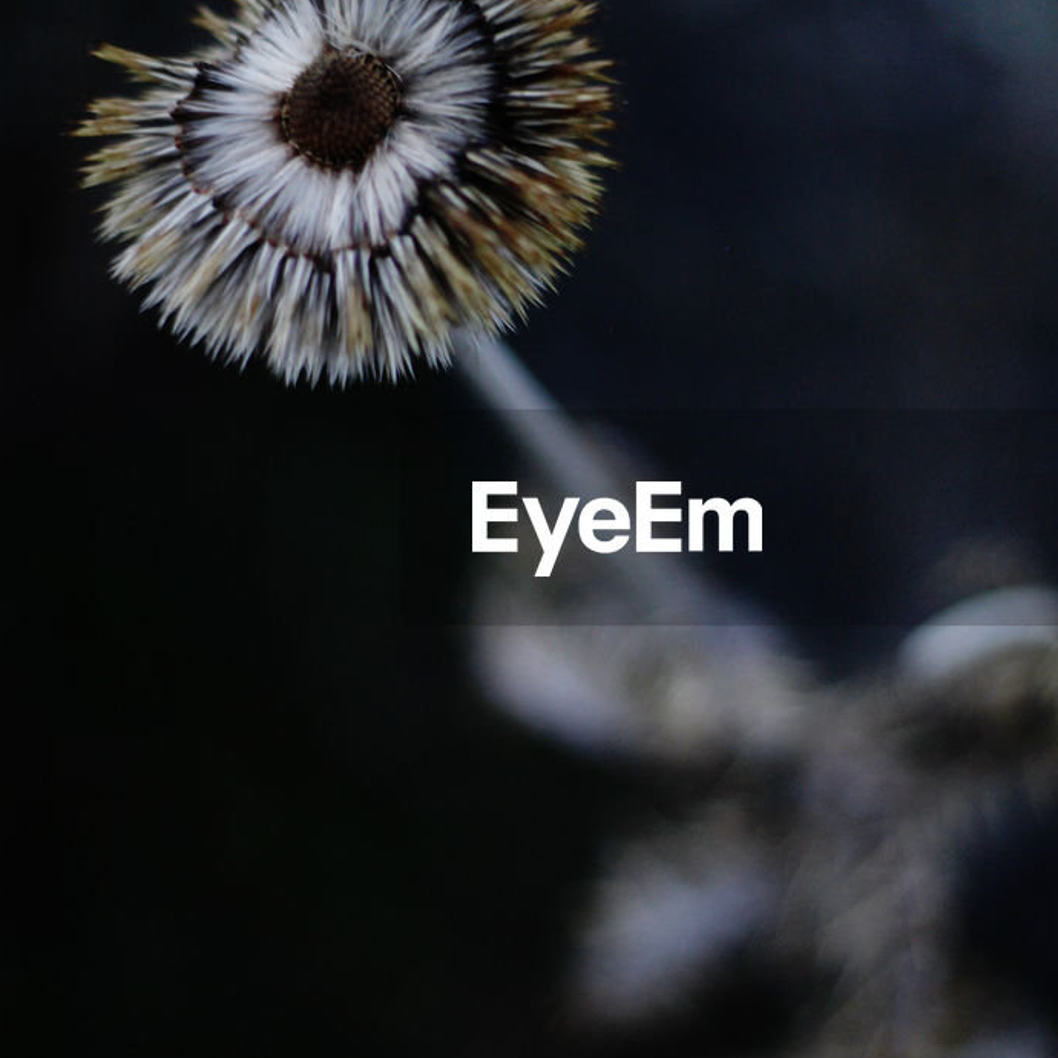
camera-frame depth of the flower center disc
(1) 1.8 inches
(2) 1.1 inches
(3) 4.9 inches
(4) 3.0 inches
4
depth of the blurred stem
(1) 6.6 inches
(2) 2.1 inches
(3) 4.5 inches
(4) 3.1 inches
4
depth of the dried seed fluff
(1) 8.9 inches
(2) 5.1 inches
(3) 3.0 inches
3
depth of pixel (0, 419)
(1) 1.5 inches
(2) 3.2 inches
2
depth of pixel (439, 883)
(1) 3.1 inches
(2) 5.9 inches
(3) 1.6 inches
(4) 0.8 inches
1
